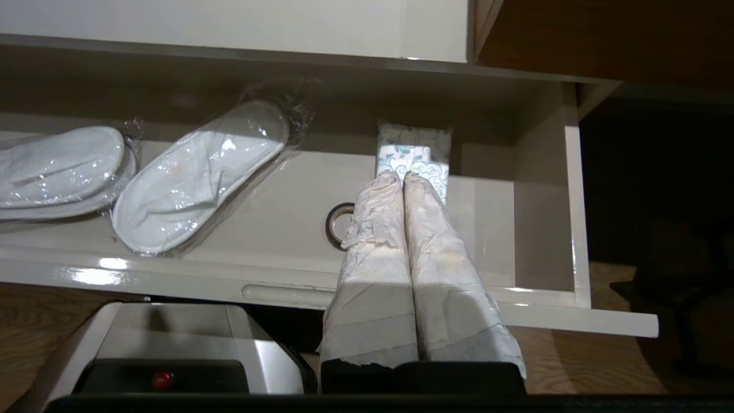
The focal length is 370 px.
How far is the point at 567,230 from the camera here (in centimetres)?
38.6

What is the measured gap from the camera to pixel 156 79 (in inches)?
20.80

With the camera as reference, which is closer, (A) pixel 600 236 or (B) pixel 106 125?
(B) pixel 106 125

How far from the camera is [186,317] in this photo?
61.6 cm

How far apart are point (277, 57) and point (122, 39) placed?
0.498 feet

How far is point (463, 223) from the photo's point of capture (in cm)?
52.3

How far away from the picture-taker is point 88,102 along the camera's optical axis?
1.830ft

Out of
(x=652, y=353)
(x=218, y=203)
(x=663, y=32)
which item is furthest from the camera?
(x=652, y=353)

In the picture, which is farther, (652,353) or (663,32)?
(652,353)

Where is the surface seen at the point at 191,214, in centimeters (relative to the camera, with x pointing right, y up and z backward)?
(-23.7, -0.8, -48.6)

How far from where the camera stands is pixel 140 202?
0.482 metres

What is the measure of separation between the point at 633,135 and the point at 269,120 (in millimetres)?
976

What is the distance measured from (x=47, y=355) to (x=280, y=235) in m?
0.750

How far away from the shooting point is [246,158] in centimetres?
51.3

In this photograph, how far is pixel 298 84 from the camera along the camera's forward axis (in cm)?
51.7

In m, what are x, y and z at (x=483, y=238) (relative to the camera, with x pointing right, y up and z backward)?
(0.157, -0.042, -0.519)

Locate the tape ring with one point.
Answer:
(336,225)

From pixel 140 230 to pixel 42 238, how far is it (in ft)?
0.537
